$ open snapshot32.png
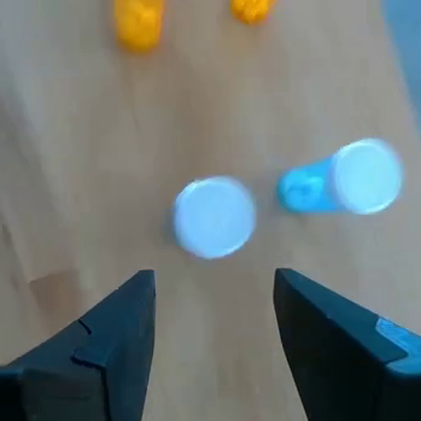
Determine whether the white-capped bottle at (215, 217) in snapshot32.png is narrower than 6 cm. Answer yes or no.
yes

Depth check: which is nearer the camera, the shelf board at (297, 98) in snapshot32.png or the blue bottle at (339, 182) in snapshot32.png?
the blue bottle

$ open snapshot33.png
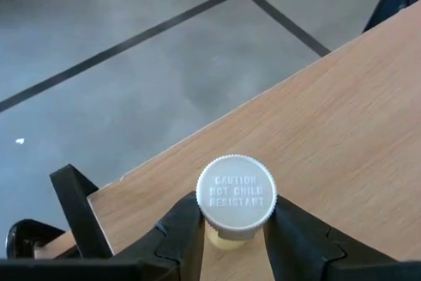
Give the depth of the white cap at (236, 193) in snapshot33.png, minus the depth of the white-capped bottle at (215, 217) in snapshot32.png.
-4.0 cm

